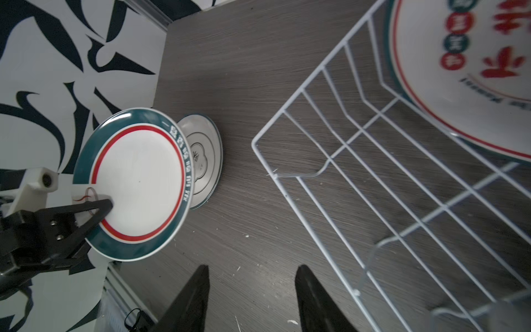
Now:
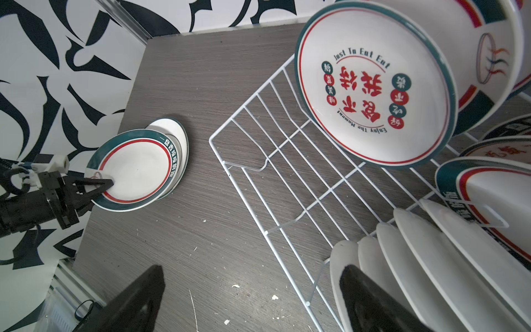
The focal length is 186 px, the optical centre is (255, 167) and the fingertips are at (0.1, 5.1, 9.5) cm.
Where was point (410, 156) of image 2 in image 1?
out of view
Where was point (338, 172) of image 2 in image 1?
[457, 179]
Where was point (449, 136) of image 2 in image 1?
out of view
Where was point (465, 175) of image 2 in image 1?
out of view
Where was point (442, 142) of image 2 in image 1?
out of view
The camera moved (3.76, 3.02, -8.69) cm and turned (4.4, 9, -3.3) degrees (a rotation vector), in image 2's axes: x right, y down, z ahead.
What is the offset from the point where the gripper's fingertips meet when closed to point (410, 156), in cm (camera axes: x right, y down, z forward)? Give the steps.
Match in image 1: out of view, so can't triangulate
Estimated depth ~ 21.1 cm
Right of the camera = (x - centre x) * depth / focal length = (410 - 255) * 21.1 / 186 = 17.6 cm
Down from the camera = (y - centre y) * depth / focal length = (156 - 167) * 21.1 / 186 = -1.2 cm
From the fingertips = (right, down, depth) - fingertips = (17.6, -1.2, 21.1) - (0.1, 5.1, 9.5) = (17.5, -6.3, 11.6) cm
Is that point where the fingertips would close? no
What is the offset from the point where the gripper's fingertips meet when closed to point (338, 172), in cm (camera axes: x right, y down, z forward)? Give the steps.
Match in image 1: (457, 179)
Lens distortion: small
With the camera's turn undone = (457, 179) rotated by (-4.4, -9, 3.3) degrees = (402, 200)
Parallax in x = 402 - 338 = 64 px
Pixels from centre = 402 - 255 = 147 px
Depth = (focal length * move right - pixels from centre * move ahead) / parallax = (186 * 3.76 - 147 * (-8.69)) / 64 = (699.36 - (-1277.43)) / 64 = 1976.79 / 64 = 30.9 cm
Right of the camera = (x - centre x) * depth / focal length = (338 - 255) * 30.9 / 186 = 13.8 cm
Down from the camera = (y - centre y) * depth / focal length = (172 - 167) * 30.9 / 186 = 0.8 cm
From the fingertips = (right, down, depth) - fingertips = (13.8, 0.8, 30.9) - (0.1, 5.1, 9.5) = (13.7, -4.3, 21.4) cm
Is that point where the fingertips would close? no
